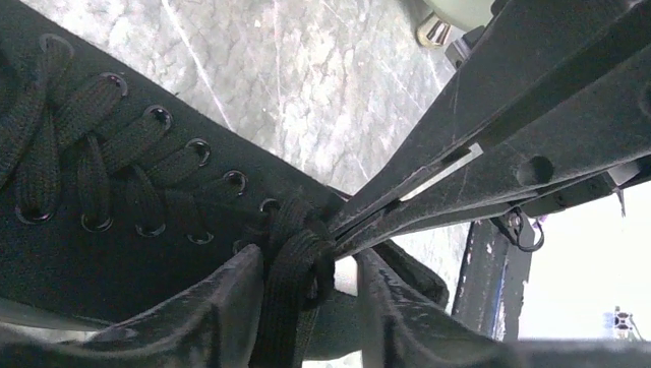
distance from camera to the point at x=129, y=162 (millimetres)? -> 134 mm
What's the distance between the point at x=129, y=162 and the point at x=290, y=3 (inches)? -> 6.7 in
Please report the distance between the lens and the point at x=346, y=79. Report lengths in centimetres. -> 29.2 cm
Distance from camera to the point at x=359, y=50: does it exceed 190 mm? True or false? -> true
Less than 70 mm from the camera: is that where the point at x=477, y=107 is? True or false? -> false
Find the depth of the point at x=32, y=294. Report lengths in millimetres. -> 124 mm
